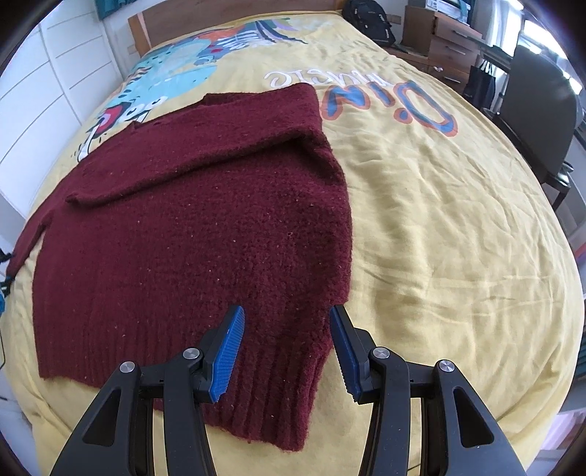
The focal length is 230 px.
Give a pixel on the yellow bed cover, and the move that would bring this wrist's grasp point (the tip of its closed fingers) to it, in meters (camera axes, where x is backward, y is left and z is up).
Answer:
(439, 219), offset (-0.063, -0.153, 0.068)

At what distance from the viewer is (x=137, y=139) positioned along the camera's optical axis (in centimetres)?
29.3

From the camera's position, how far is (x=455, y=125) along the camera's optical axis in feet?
0.926

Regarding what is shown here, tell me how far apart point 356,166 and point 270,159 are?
9.7 cm

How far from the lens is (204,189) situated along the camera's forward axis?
0.729 feet

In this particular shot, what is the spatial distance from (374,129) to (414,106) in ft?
0.509

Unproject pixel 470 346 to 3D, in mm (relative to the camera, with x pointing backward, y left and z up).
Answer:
(-140, -162, -86)

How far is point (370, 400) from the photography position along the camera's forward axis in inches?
2.46

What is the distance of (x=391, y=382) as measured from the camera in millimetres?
59

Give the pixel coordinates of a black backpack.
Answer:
[366, 18]

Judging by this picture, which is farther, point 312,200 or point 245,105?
point 245,105

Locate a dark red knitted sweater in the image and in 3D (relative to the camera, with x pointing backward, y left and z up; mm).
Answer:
[190,227], at (-201, 93, 22)

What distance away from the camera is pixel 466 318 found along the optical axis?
0.498 ft

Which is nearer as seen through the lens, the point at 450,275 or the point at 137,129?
the point at 450,275

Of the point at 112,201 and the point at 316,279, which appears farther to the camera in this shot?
the point at 112,201

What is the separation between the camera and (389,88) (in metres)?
0.338

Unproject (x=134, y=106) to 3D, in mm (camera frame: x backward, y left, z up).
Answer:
(-432, 438, 410)

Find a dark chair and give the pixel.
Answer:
(538, 109)

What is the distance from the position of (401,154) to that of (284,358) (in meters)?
0.255

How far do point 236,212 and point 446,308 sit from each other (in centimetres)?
20.8

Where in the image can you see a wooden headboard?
(234,11)

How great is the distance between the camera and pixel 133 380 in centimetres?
5.4
